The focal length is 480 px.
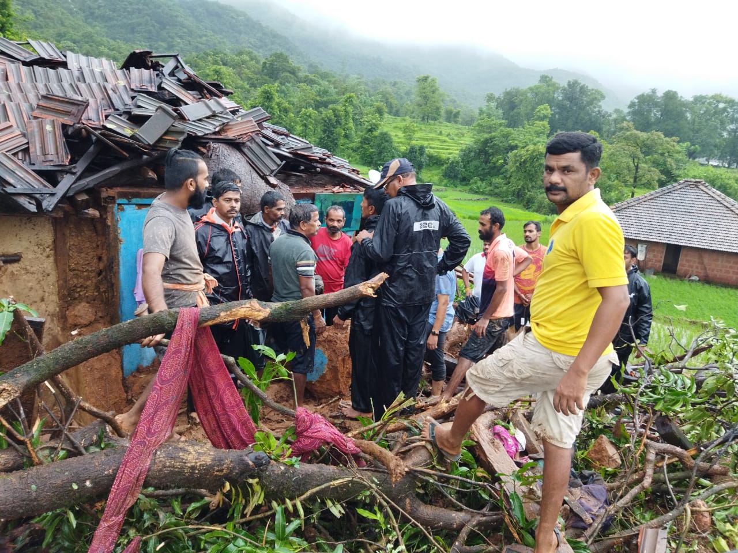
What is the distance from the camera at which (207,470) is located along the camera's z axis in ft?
6.77

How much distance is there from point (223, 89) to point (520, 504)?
6.96m

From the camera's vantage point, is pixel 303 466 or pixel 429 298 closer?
pixel 303 466

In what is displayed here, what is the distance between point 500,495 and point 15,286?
402 centimetres

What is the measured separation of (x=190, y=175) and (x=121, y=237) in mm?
1687

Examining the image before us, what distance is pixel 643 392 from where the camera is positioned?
322 cm

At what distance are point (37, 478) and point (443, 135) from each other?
196 feet

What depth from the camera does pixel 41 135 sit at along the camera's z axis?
14.1ft

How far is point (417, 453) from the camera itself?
2.61 metres

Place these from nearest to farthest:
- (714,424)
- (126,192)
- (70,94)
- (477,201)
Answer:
1. (714,424)
2. (126,192)
3. (70,94)
4. (477,201)

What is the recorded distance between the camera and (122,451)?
203 centimetres

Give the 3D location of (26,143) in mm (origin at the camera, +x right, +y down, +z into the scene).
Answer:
(-2978, -1162, 4211)

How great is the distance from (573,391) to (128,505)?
5.98 feet

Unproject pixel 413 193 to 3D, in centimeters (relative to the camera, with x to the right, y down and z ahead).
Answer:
(33, -61, 358)

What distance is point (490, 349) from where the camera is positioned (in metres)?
5.51

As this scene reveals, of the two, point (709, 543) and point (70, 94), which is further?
point (70, 94)

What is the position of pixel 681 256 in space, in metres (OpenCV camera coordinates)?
(14.51, -0.92, 22.45)

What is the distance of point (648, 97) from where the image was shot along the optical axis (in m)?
63.7

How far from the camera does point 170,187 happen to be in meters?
3.02

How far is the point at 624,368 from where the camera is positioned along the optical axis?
11.8 ft

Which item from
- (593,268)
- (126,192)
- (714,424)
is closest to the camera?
(593,268)

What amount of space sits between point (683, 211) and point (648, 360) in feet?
79.7

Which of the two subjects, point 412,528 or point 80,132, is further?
point 80,132
